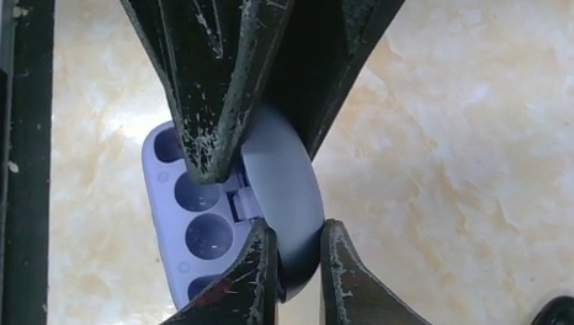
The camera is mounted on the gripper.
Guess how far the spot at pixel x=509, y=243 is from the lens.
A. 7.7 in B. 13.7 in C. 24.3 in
B
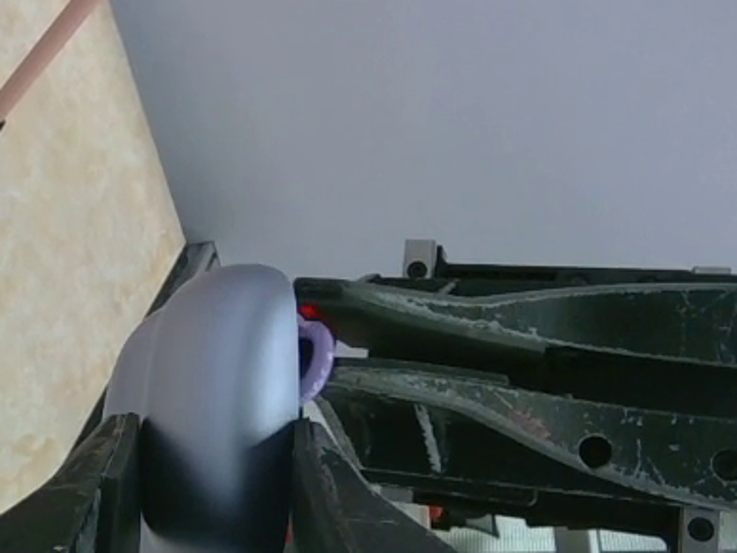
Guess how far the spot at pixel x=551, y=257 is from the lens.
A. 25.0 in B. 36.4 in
B
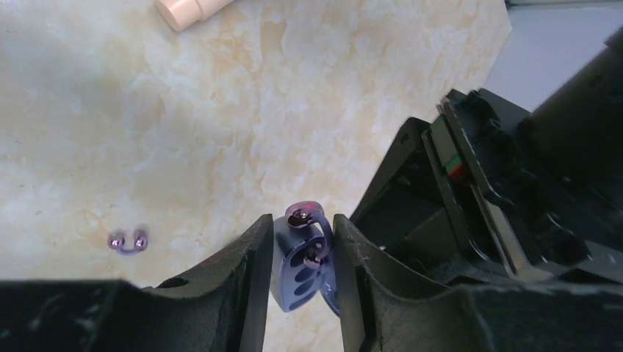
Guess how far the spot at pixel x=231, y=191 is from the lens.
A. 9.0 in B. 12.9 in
B
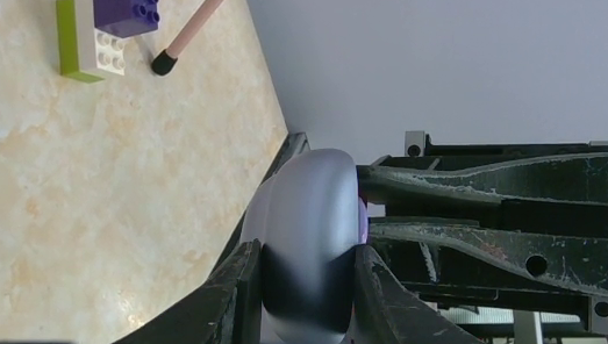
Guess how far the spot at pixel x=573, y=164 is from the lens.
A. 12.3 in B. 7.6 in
B
